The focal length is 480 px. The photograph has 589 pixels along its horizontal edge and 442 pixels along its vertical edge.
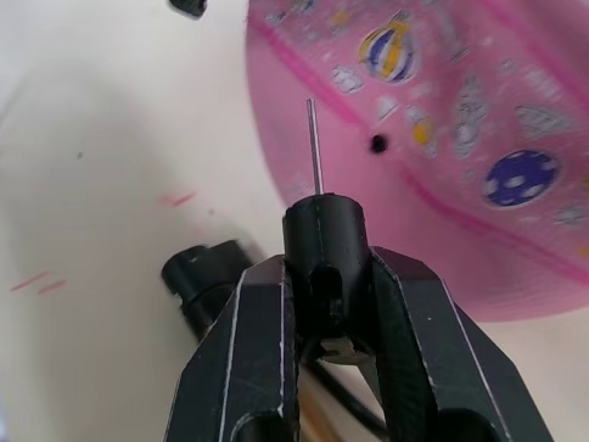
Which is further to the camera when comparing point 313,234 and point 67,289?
point 67,289

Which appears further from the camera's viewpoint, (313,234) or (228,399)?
(313,234)

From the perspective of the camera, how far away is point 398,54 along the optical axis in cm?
18.2

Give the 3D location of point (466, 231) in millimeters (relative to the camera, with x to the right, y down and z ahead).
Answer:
(59, 4, 163)

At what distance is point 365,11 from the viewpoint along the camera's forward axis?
0.181m

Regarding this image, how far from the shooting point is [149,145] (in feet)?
0.968

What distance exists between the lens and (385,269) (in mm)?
86

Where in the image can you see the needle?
(314, 145)

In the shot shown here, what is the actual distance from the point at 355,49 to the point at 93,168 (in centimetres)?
18.8

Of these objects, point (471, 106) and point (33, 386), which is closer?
point (471, 106)

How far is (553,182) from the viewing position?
0.156 metres

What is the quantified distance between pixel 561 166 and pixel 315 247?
10.8 cm

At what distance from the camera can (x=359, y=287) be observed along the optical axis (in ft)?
0.290

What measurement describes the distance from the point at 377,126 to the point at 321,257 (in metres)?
0.106

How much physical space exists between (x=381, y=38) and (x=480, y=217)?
0.252 feet

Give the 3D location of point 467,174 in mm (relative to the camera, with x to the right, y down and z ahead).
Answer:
(62, -17, 172)

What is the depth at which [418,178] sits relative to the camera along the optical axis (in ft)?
0.576

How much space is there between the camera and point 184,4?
0.169m
